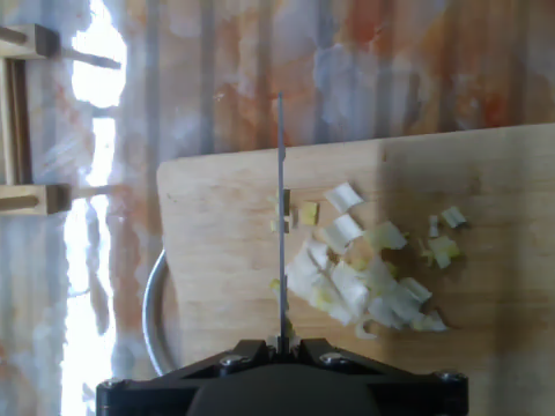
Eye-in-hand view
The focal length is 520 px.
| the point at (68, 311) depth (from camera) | 39.9 centimeters |
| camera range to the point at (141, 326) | 38.8 centimeters |
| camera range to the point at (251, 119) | 35.4 centimeters |
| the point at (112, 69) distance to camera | 37.1 centimeters |
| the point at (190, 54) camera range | 35.8 centimeters |
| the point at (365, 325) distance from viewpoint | 33.5 centimeters |
